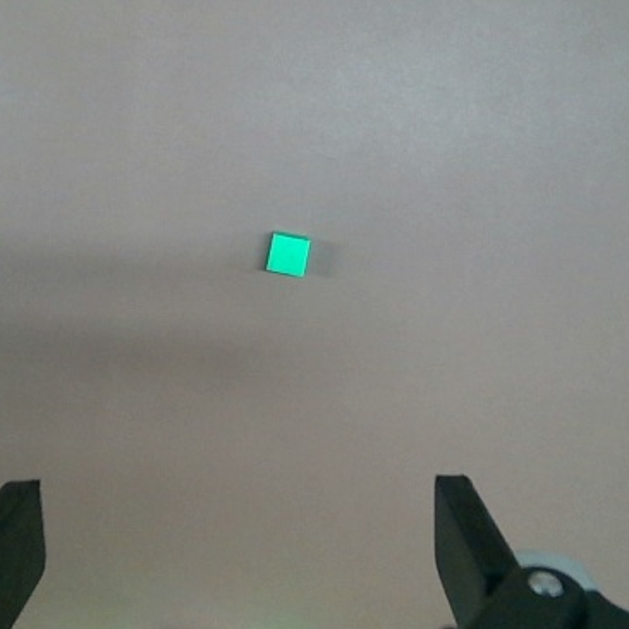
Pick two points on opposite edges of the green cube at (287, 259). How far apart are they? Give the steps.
True size ≈ 3.8 cm
Edge pixels: (285, 274), (292, 234)
Size in pixels = √((292 − 285)² + (274 − 234)²) = 41 px
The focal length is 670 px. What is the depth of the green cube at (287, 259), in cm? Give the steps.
Depth = focal length × true size / size in pixels = 670 × 3.8 / 41 = 62.1 cm
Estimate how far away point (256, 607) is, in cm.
70.4
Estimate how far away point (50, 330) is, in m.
0.67
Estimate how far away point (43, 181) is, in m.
0.65
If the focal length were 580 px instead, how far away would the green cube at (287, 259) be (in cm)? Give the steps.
Depth = focal length × true size / size in pixels = 580 × 3.8 / 41 = 53.8 cm
